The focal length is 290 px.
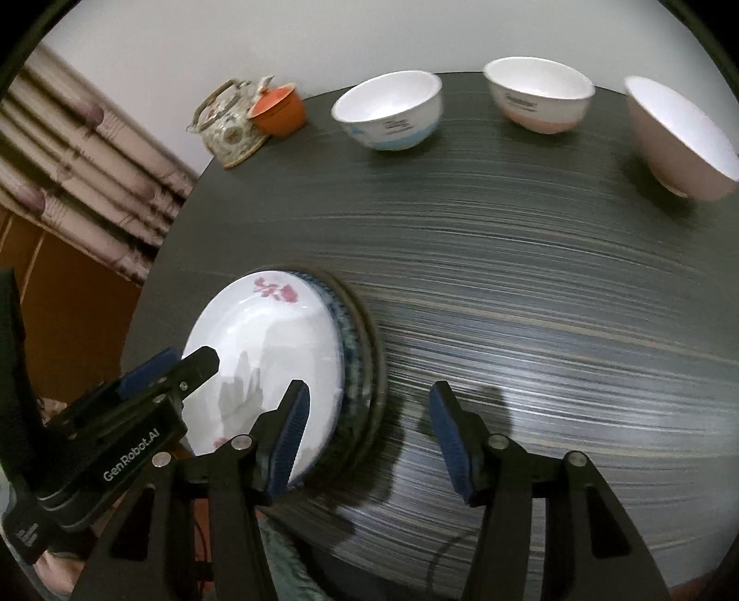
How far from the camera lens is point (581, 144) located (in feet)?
0.66

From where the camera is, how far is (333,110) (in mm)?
249

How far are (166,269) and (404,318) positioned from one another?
0.43 m

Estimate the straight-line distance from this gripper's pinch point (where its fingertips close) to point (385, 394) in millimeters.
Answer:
60

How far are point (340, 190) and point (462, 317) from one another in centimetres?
19.1

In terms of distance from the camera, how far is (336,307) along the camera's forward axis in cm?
18.8

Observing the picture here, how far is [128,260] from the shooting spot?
2.172ft

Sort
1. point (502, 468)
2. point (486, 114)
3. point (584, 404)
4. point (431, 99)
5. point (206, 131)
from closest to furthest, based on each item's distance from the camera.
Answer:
point (502, 468), point (584, 404), point (431, 99), point (486, 114), point (206, 131)

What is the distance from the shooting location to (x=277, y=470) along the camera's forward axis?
72 mm

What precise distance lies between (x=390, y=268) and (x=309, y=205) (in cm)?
13.7

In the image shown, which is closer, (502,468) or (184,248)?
(502,468)

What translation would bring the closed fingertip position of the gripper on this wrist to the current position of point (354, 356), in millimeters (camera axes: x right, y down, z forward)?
(-9, -7, 54)

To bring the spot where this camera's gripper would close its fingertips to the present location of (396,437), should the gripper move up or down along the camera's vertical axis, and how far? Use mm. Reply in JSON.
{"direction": "down", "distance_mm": 49}

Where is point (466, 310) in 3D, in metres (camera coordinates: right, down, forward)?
(0.070, 0.000, 0.194)

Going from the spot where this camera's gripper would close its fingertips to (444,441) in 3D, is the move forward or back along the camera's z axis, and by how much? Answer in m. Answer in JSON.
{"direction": "back", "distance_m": 0.037}

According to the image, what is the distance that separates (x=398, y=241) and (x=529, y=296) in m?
0.12

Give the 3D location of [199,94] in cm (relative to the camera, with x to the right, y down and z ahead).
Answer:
(-40.1, -52.1, 44.3)

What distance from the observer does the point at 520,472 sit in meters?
0.06

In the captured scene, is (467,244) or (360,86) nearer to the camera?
(467,244)

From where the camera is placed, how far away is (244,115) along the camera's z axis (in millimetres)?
359

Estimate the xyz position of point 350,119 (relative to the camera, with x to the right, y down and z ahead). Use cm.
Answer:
(-1.8, -20.9, 25.9)

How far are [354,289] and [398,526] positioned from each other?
0.19m

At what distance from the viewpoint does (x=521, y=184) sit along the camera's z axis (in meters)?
0.21

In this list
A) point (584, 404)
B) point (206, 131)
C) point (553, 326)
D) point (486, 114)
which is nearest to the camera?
point (584, 404)

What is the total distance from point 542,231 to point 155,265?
1.982 ft

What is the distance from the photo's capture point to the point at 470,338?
186 mm

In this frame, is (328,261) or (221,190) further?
(221,190)
